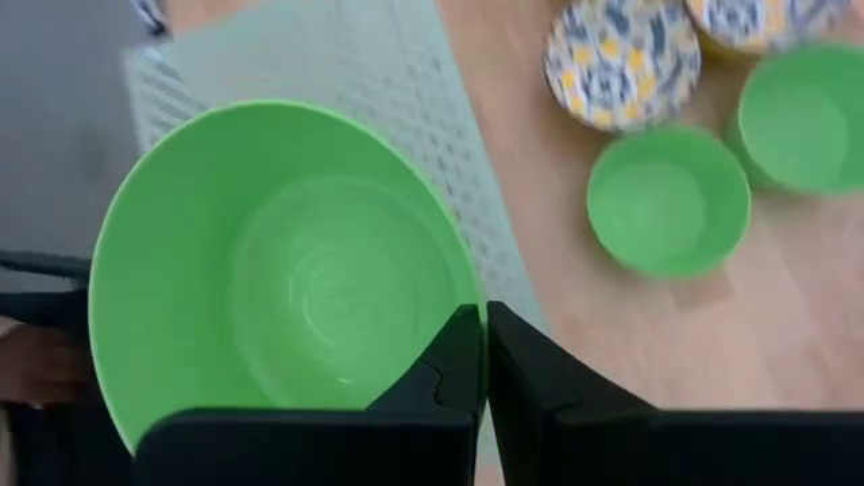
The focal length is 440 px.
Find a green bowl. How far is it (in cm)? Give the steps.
Location: (667, 184)
Opposite edges: (668, 127), (668, 276)
Size in the image = 276 - 127 = 149 px
Physical size ≈ 12.1 cm
Depth = focal length · physical size / size in the image = 440 · 12.1 / 149 = 35.7 cm
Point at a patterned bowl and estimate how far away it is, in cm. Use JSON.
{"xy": [623, 45], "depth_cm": 38.6}
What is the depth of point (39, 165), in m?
1.28
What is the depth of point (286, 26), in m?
0.29
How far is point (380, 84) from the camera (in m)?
0.28
